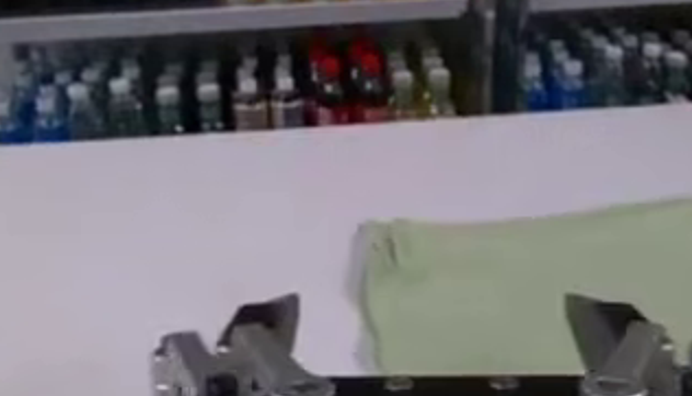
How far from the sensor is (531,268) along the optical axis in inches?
16.88

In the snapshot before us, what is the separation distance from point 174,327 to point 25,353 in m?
0.074

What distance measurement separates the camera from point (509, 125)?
601mm

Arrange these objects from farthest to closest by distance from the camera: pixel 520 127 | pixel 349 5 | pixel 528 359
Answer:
pixel 349 5 > pixel 520 127 > pixel 528 359

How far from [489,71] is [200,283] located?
94.3cm

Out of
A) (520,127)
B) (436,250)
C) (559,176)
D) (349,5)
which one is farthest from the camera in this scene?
(349,5)

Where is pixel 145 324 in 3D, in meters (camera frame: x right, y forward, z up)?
(-0.107, 0.404, -0.067)

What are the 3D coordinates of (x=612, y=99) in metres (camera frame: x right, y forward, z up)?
(0.533, 1.401, 0.196)

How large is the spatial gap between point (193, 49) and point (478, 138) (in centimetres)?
106.9

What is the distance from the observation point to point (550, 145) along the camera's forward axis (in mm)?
567

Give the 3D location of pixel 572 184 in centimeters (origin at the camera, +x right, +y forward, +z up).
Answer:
(16.3, 51.0, 1.0)

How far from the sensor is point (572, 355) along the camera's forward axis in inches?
14.38

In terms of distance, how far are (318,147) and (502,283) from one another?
0.217 metres

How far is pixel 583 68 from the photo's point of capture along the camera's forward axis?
1.413 meters

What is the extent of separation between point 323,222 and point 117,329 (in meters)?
0.147

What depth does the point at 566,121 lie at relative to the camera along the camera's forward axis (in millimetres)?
603

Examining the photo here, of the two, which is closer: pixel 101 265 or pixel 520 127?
pixel 101 265

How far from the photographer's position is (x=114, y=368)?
1.230 ft

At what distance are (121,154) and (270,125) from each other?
79.1cm

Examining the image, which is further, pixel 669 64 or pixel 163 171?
pixel 669 64

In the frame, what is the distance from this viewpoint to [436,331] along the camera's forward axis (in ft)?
1.262

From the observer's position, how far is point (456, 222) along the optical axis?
18.82 inches

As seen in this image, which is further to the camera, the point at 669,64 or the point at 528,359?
the point at 669,64
